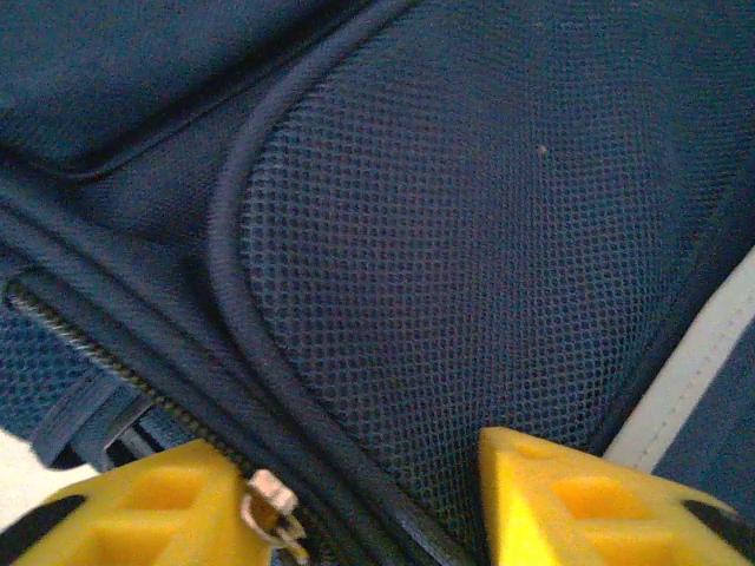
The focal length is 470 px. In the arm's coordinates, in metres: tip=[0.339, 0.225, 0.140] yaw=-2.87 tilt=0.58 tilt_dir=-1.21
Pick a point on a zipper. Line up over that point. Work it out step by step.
Zipper: at (268, 504)
Where the gripper would land: (381, 448)
Gap right in the picture ≈ -0.018 m
Gap up in the picture ≈ -0.006 m
Picture right, in the arm's axes = (cos(yaw), sin(yaw)) = (cos(-2.87), sin(-2.87)) = (-0.963, -0.268)
Picture up, in the arm's axes = (-sin(yaw), cos(yaw)) = (0.268, -0.963)
Move = gap right × picture right + gap up × picture up = -0.018 × (-0.963, -0.268) + (-0.006) × (0.268, -0.963) = (0.016, 0.011) m
New position = tip + move = (0.339, 0.225) + (0.016, 0.011) = (0.355, 0.236) m
Distance to move = √(0.016² + 0.011²) = 0.019 m
Lined up before the move (within 0.02 m)? 0.019 < 0.02, so yes
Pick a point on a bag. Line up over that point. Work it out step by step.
Bag: at (326, 238)
Where the gripper would land: (381, 448)
Gap right in the picture ≈ -0.011 m
Gap up in the picture ≈ 0.042 m
Picture right, in the arm's axes = (cos(yaw), sin(yaw)) = (cos(-2.87), sin(-2.87)) = (-0.963, -0.268)
Picture up, in the arm's axes = (-sin(yaw), cos(yaw)) = (0.268, -0.963)
Move = gap right × picture right + gap up × picture up = -0.011 × (-0.963, -0.268) + 0.042 × (0.268, -0.963) = (0.022, -0.037) m
New position = tip + move = (0.339, 0.225) + (0.022, -0.037) = (0.361, 0.188) m
Distance to move = √(0.022² + (-0.037)²) = 0.043 m
Lined up before the move (within 0.02 m)? 0.043 ≥ 0.02, so no
